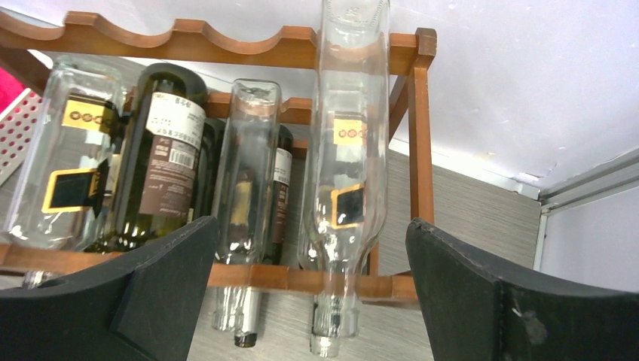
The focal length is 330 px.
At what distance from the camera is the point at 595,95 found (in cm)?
33.9

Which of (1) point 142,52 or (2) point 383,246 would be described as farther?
(2) point 383,246

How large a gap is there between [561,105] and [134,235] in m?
0.478

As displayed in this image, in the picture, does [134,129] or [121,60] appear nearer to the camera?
[134,129]

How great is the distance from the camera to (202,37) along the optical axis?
0.931 feet

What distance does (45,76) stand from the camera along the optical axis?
370 mm

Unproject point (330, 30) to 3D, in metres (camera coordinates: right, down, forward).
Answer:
(0.012, -0.123, 0.260)

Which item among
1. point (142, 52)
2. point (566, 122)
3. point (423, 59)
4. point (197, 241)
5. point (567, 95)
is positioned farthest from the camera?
point (566, 122)

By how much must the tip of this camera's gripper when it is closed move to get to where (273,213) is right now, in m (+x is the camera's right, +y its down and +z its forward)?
(-0.049, 0.018, 0.253)

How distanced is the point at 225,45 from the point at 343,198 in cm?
18.8

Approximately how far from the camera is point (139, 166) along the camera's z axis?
0.312 meters

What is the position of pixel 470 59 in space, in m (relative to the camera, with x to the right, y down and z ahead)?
(0.171, -0.138, 0.356)

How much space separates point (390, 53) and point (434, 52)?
1.44 inches

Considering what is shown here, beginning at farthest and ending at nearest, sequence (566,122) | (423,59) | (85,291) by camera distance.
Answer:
(566,122), (423,59), (85,291)

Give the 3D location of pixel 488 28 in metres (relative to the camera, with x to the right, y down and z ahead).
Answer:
(0.169, -0.153, 0.316)

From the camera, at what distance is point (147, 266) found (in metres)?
0.089

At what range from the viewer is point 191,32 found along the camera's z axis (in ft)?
0.919

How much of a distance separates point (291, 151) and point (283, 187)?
6.2cm

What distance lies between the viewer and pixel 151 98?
327 mm

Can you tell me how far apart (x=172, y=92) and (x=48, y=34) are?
11.7 centimetres

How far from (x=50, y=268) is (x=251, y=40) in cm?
36.1

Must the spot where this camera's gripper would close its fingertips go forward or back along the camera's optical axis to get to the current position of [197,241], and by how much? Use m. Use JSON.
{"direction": "back", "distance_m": 0.022}

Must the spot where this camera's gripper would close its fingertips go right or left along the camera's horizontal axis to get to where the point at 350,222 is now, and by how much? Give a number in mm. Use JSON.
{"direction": "right", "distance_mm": 25}

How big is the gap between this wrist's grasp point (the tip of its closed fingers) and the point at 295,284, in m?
0.086

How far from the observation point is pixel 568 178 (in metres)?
0.485

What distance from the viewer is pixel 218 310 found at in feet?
1.013
